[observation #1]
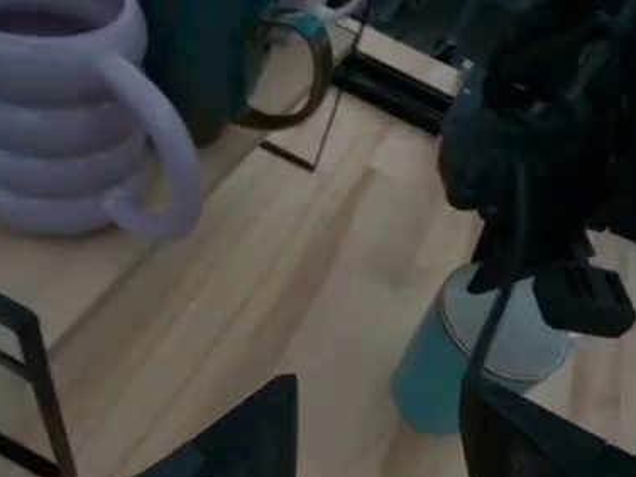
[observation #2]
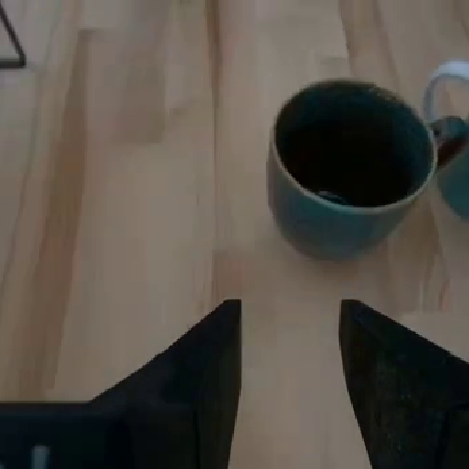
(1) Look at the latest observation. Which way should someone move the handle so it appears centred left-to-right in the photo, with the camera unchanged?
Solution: left
